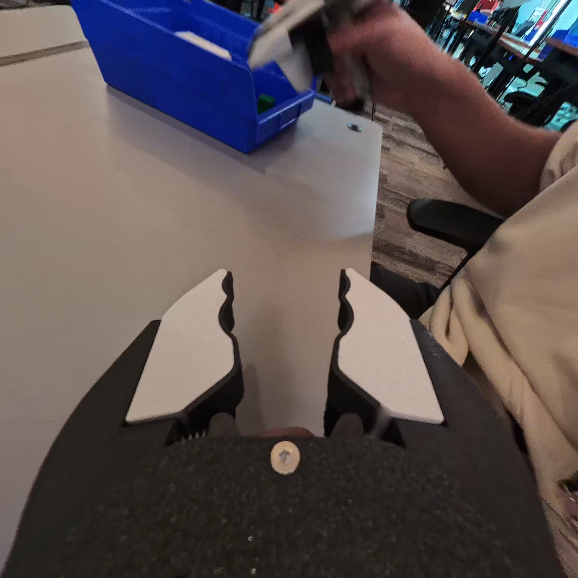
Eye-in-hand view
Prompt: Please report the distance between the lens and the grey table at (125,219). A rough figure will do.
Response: Estimated at 25 cm.

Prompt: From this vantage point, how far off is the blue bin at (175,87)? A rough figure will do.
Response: It's roughly 34 cm from the lens.

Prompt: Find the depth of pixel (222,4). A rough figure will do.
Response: The depth is 146 cm.

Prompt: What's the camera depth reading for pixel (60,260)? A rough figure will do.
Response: Approximately 21 cm.

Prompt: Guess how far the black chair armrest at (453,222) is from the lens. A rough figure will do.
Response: Close to 36 cm.

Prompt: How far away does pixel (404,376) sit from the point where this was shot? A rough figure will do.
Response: 7 cm, roughly.

